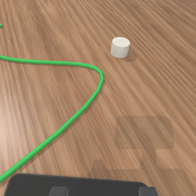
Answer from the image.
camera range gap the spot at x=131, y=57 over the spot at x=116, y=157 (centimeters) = 13
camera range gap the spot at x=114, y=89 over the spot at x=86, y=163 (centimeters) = 8
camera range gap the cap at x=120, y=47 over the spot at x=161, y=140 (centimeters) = 9
